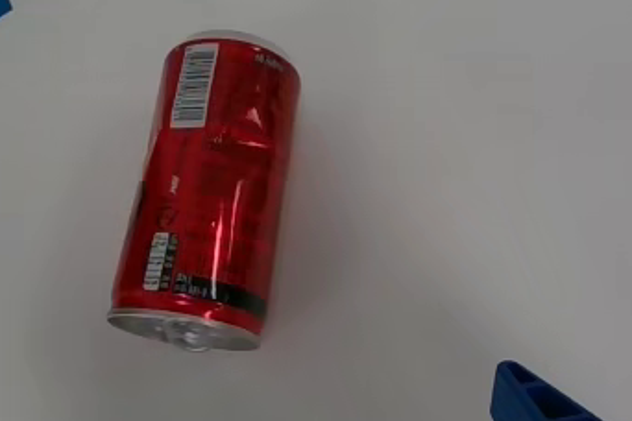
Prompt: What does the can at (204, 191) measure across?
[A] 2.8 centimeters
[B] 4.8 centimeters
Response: B

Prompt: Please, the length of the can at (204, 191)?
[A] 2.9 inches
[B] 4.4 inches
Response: B

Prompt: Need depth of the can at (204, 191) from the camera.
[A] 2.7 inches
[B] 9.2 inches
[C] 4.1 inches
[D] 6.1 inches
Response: B

